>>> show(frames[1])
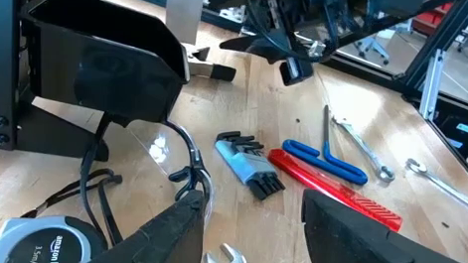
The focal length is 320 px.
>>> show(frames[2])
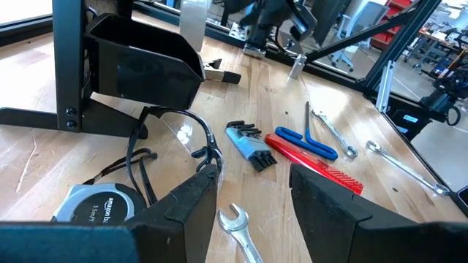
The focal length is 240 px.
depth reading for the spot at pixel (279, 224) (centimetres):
24
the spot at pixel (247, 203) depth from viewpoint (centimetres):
25
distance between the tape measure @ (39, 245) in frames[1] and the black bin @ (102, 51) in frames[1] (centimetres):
12
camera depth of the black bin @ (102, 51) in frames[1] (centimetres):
21
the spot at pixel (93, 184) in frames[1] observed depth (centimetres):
24
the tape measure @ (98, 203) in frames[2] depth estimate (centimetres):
16
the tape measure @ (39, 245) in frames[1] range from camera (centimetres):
16
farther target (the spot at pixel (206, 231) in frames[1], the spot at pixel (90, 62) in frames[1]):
spot at pixel (206, 231) in frames[1]
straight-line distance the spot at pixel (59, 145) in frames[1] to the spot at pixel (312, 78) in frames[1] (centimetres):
48
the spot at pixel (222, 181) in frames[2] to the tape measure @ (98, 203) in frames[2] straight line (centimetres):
12
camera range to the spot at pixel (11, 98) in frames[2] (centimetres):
26
